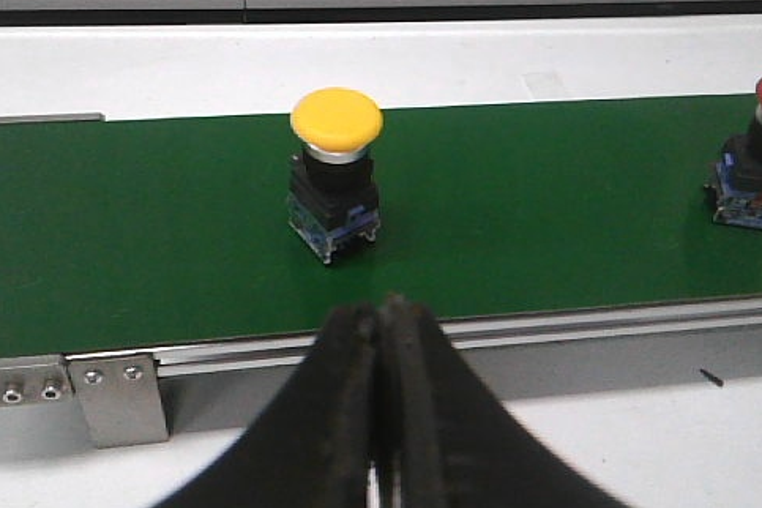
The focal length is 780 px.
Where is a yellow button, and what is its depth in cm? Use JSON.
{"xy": [338, 119], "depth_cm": 32.4}
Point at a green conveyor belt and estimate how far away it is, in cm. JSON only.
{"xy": [117, 235], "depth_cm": 36.4}
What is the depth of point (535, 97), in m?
0.590
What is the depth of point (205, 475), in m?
0.067
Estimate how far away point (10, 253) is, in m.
0.350
